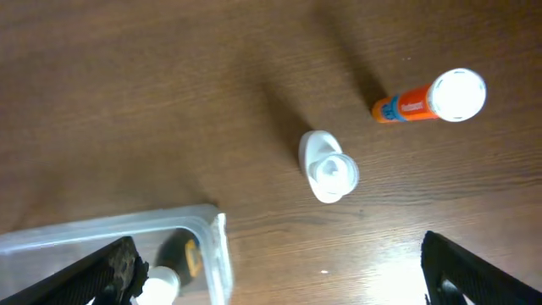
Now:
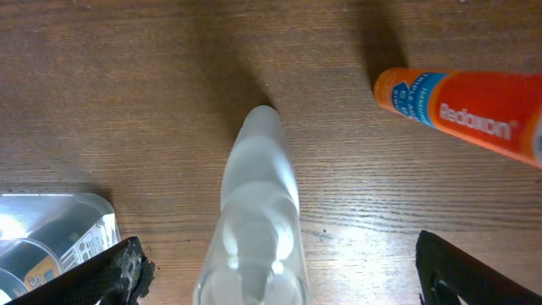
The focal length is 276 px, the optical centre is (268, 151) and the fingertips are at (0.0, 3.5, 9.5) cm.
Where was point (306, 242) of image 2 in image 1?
[350, 222]
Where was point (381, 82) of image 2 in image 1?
[375, 108]
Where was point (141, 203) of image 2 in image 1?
[237, 207]
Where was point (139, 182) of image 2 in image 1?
[236, 192]
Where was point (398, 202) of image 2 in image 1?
[406, 183]
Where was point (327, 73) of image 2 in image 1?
[343, 109]
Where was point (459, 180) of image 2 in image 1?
[443, 162]
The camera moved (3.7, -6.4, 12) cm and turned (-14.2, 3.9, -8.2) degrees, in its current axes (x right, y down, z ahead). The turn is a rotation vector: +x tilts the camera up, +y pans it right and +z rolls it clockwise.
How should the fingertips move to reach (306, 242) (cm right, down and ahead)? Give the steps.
Match in image 1: (350, 222)
Lens distortion: small
With the camera's turn undone = (350, 222) rotated by (14.2, -3.9, 8.2) degrees = (322, 161)
Disparity in y = 161 - 242 = -81 px
Pixels from centre = 161 - 151 = 10 px
Depth = (focal length * move down - pixels from centre * move ahead) / disparity = (276 * (-6.4) - 10 * 12) / (-81) = (-1766.4 - 120) / (-81) = -1886.4 / (-81) = 23.3 cm
Right of the camera = (x - centre x) * depth / focal length = (306 - 268) * 23.3 / 276 = 3.2 cm
Down from the camera = (y - centre y) * depth / focal length = (242 - 151) * 23.3 / 276 = 7.7 cm
Offset = (right, down, depth) - fingertips = (3.2, 7.7, 23.3) - (0.0, 3.5, 9.5) = (3.2, 4.2, 13.8) cm
Would closing now pinch that exact spot? no
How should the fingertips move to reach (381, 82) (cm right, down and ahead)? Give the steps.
Match in image 1: (375, 108)
Lens distortion: small
With the camera's turn undone = (375, 108) rotated by (14.2, -3.9, 8.2) degrees = (370, 51)
Disparity in y = 51 - 82 = -31 px
Pixels from centre = 51 - 151 = -100 px
Depth = (focal length * move down - pixels from centre * move ahead) / disparity = (276 * (-6.4) - (-100) * 12) / (-31) = (-1766.4 - (-1200)) / (-31) = -566.4 / (-31) = 18.3 cm
Right of the camera = (x - centre x) * depth / focal length = (381 - 268) * 18.3 / 276 = 7.5 cm
Down from the camera = (y - centre y) * depth / focal length = (82 - 151) * 18.3 / 276 = -4.6 cm
Offset = (right, down, depth) - fingertips = (7.5, -4.6, 18.3) - (0.0, 3.5, 9.5) = (7.5, -8.1, 8.8) cm
Would closing now pinch that exact spot? no
